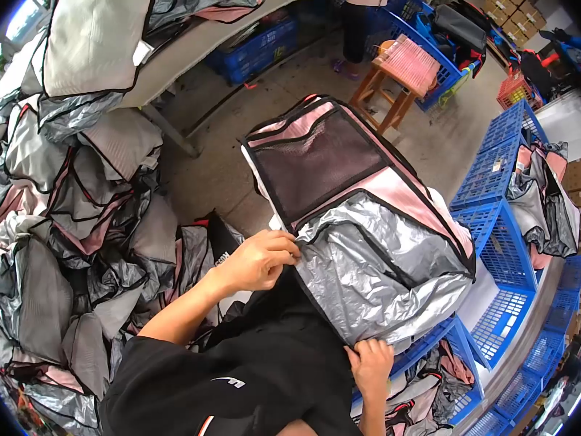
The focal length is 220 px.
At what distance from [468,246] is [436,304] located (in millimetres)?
169

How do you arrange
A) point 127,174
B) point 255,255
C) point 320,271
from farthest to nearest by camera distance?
point 127,174
point 320,271
point 255,255

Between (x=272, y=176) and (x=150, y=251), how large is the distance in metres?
0.697

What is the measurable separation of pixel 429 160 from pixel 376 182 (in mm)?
1085

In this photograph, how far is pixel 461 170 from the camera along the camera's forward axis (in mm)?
1175

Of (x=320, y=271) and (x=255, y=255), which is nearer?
(x=255, y=255)

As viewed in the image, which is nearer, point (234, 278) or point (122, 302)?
point (234, 278)

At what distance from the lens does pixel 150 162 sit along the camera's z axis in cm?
65.9

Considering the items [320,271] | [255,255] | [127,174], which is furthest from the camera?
[127,174]

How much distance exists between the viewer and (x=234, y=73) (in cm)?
113.8

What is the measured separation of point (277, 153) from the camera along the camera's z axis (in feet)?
1.272

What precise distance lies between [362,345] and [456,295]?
8.91 inches

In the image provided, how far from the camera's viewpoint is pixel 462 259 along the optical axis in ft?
1.313

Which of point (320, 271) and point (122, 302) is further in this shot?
point (122, 302)

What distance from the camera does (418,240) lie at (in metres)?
0.381

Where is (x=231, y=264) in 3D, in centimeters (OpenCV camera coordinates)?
(-10.0, 7.9, 36.4)

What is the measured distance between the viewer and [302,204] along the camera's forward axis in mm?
420

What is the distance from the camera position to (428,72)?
0.619 m

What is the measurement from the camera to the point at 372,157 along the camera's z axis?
40.6cm

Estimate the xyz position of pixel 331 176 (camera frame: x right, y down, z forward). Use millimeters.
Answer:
(79, -80, 419)

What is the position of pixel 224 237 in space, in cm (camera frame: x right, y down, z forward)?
(-32.7, 9.8, 107.4)

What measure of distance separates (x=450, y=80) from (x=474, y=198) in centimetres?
70.3

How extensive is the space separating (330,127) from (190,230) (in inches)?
34.24
